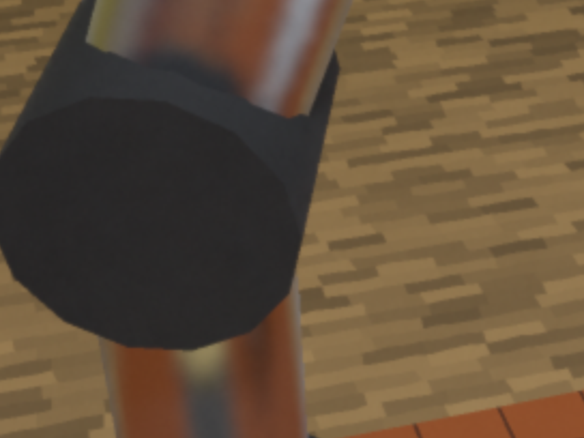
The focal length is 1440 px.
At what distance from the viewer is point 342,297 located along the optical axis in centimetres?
205.6

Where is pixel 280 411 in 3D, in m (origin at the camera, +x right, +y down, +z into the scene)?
(-0.004, 0.060, 0.451)

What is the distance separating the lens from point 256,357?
1.412 ft

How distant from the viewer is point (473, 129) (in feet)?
7.869

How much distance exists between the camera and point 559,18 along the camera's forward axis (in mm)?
2699

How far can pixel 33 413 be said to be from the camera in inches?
74.61

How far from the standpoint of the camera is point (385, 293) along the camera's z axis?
6.756ft

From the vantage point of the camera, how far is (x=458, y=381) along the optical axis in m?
1.900

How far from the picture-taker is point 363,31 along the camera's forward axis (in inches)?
105.75

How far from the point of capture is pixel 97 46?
38.3cm
